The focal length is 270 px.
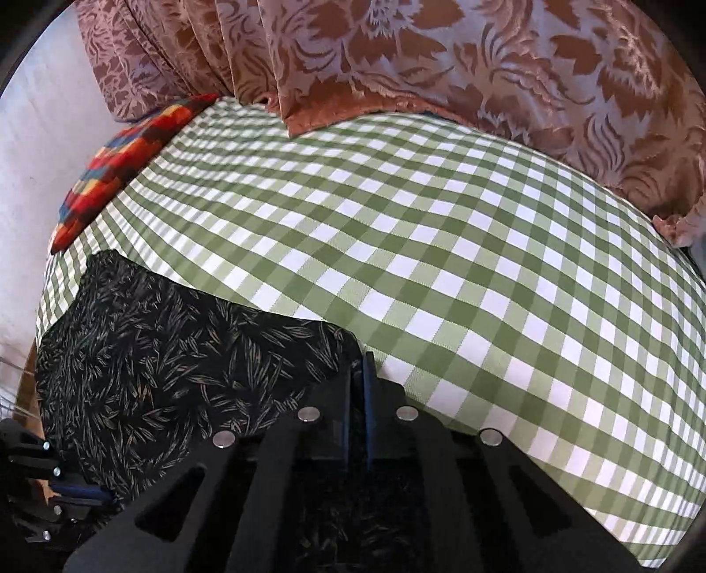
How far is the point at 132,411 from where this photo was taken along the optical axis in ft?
0.35

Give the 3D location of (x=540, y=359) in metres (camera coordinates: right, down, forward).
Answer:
(0.099, 0.034, 0.115)

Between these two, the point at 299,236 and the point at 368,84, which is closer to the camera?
the point at 299,236

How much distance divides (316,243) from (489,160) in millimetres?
167

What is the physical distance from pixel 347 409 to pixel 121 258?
0.26m

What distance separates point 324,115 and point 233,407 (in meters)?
0.30

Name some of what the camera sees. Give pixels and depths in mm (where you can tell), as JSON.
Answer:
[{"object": "bed", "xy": [441, 265], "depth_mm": 151}, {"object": "multicoloured pillow", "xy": [128, 159]}, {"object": "pants", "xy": [168, 362], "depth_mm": 123}]

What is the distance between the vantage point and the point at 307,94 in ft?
0.84

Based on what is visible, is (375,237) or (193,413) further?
(375,237)

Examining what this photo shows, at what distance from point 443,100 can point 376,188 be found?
19.3cm

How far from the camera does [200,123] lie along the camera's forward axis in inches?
14.13

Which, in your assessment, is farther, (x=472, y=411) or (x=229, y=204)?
(x=229, y=204)

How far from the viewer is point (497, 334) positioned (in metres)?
0.13

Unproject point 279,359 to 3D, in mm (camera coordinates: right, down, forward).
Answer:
(-34, 30, 123)

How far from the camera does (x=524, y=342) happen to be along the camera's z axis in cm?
12.1

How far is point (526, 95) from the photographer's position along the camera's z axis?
177 mm

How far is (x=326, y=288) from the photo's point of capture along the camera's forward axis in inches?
6.00

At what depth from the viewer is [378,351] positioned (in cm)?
13.0
